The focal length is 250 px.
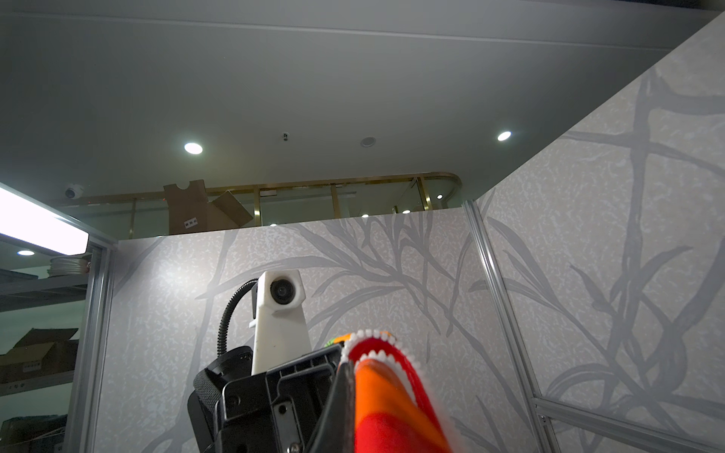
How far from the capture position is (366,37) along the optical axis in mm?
1461

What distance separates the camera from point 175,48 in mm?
1343

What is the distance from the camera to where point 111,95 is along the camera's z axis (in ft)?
4.931

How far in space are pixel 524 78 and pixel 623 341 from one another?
2094 mm

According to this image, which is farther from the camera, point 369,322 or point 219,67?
point 219,67

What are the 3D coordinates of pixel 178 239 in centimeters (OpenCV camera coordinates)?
(-46.2, 2.6, 67.2)

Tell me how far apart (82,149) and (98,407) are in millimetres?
2078

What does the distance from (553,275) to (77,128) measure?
259.6 centimetres

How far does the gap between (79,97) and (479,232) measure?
223.2cm

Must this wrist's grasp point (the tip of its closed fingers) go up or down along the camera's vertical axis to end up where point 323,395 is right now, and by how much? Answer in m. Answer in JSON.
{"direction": "down", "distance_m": 0.046}

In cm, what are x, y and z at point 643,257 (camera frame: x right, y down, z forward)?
(51.7, 4.8, 45.4)

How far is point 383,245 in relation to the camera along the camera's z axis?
0.767 m

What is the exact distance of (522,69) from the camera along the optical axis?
186.9cm

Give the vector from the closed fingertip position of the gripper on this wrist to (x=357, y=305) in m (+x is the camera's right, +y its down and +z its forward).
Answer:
(0.011, 0.146, 0.603)

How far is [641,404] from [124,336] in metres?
1.069

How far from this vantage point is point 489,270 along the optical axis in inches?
30.71

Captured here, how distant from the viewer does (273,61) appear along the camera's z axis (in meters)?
1.496

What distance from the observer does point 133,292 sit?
616mm

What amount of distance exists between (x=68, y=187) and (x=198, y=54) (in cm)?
175.6

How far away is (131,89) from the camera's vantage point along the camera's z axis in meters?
1.493

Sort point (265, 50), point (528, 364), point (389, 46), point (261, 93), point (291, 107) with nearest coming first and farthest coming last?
1. point (528, 364)
2. point (265, 50)
3. point (389, 46)
4. point (261, 93)
5. point (291, 107)

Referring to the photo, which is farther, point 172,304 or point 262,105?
point 262,105

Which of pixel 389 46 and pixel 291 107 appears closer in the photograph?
pixel 389 46

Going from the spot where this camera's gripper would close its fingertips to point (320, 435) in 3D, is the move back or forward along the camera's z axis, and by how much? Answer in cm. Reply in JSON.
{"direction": "back", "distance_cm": 3.4}

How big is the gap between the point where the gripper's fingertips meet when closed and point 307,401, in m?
0.081

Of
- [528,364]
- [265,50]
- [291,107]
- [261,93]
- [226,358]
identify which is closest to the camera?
[226,358]

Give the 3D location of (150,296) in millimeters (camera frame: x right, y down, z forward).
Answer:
(-493, 155, 619)
